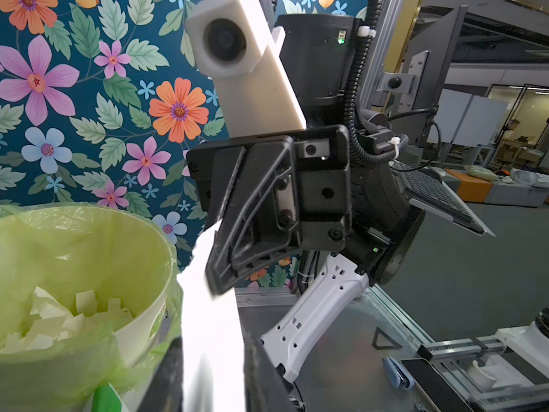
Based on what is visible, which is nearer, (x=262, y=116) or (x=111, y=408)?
(x=262, y=116)

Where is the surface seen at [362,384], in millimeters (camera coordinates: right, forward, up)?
(178, 658, -355)

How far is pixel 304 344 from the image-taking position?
43.4 centimetres

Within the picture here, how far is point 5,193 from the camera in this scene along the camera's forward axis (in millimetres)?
449

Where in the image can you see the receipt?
(214, 322)

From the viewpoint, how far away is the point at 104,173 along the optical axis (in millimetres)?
514

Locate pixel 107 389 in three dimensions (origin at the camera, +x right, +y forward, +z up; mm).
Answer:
(-151, 232, -156)

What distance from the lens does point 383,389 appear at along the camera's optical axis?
0.665 meters

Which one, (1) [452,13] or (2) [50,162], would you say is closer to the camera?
(2) [50,162]

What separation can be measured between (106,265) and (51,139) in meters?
0.257

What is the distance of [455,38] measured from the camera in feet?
1.696

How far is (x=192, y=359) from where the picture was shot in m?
0.081

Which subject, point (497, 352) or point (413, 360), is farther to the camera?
point (497, 352)

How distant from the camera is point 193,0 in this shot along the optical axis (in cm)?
45.9

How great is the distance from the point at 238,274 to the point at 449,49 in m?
0.566

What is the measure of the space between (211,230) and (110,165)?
501 mm

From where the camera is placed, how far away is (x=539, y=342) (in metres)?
0.864

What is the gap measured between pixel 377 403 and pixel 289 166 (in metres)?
0.643
